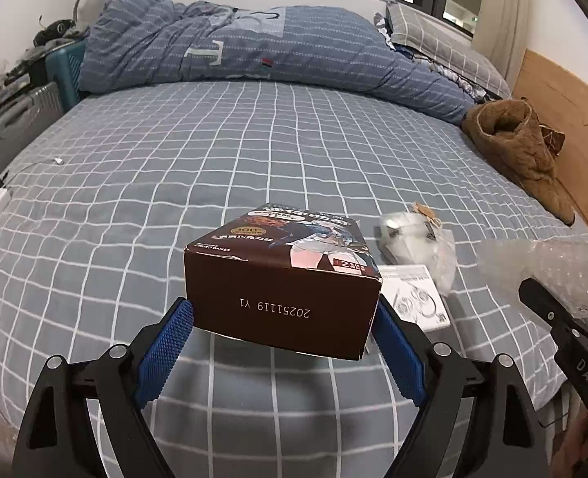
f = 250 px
> How far is the white printed card at pixel [416, 298] from the spot at [102, 58]? Use a full sentence.
The 3D distance between the white printed card at pixel [416, 298] and the spot at [102, 58] comes to 38.3 inches.
> Could you check if the white printed card at pixel [416, 298] is closer to the camera than 14 inches?
Yes.
> From this vantage point, how far off is the blue duvet at pixel [260, 49]? Use a full sentence.
The camera sees the blue duvet at pixel [260, 49] at a depth of 23.7 inches.
> I want to know how far the dark brown snack box at pixel [281, 294] is from the camera. Use a full sentence.
Looking through the camera, the dark brown snack box at pixel [281, 294] is about 4.0 inches away.
> the checked bed at pixel [159, 180] vs the spot at [102, 58], which is further away
Use a full sentence.
Depth comparison of the checked bed at pixel [159, 180] and the spot at [102, 58]: the farther is the spot at [102, 58].
